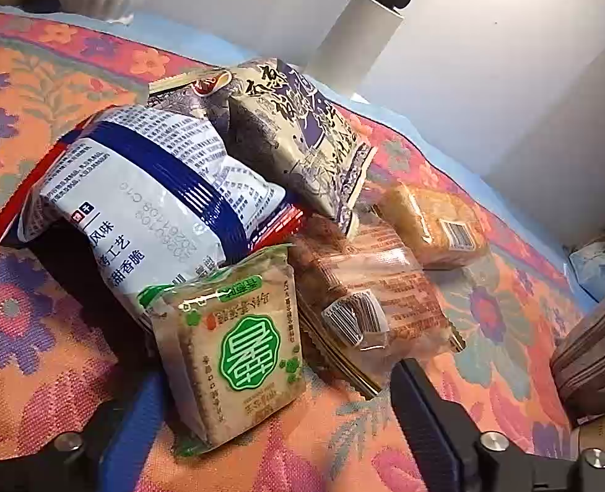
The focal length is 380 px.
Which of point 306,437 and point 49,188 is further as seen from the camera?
point 306,437

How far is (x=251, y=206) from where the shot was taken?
135mm

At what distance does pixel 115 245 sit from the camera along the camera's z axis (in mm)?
101

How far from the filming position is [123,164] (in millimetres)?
111

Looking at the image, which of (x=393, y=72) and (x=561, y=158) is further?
(x=561, y=158)

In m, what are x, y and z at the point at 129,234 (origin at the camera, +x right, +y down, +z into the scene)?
(-0.051, -0.004, 0.103)

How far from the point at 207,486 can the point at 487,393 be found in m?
0.176

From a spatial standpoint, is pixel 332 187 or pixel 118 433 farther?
pixel 332 187

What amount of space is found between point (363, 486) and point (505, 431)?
11.8cm

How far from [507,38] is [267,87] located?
332 mm

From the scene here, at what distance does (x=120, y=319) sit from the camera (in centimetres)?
12.6

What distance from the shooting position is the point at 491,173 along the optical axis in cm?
46.6

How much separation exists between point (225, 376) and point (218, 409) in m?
0.011

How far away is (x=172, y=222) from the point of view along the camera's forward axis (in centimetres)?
11.1

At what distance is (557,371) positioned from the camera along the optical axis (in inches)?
9.85

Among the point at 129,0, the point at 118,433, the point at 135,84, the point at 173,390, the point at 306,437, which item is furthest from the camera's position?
the point at 129,0

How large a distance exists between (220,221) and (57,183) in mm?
57

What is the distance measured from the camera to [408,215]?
214 millimetres

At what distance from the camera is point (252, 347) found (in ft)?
0.367

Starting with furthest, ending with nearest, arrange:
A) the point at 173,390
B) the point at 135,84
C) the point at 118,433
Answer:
the point at 135,84
the point at 173,390
the point at 118,433

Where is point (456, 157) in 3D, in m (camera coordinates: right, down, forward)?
(0.199, -0.115, 0.452)

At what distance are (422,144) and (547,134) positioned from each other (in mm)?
258

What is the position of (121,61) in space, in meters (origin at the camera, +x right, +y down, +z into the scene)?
(-0.120, -0.128, 0.216)
